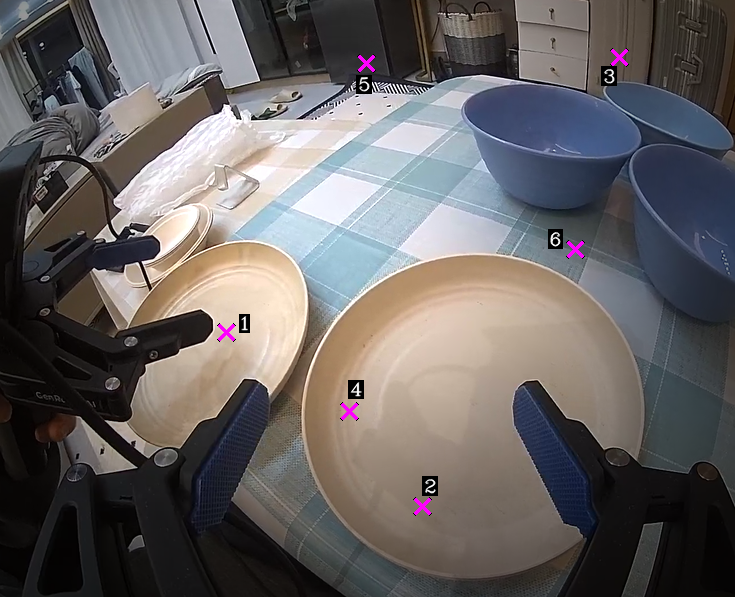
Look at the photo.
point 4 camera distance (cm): 22.6
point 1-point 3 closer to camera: point 1
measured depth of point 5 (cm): 196.2
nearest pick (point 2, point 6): point 2
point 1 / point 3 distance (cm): 190.5
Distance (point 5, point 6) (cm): 227.1
